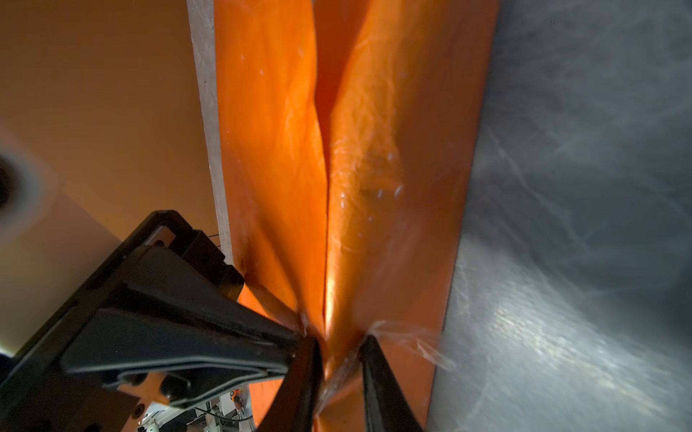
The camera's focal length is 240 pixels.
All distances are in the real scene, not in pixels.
Going straight from the spot at 85,44 to the spot at 100,99 covers 102 millimetres.
From the lens, the spot at 124,294 is about 105 millimetres away.
In the comparison between the spot at 100,99 and the spot at 120,311, the closer to the camera is the spot at 120,311.
The spot at 85,44 appears at a camera distance of 513 millimetres.
Measured from the camera, the spot at 580,137 is 81 millimetres away.
The depth at the spot at 503,249 is 105 millimetres.
The range from the camera to the spot at 507,41 is 92 millimetres.
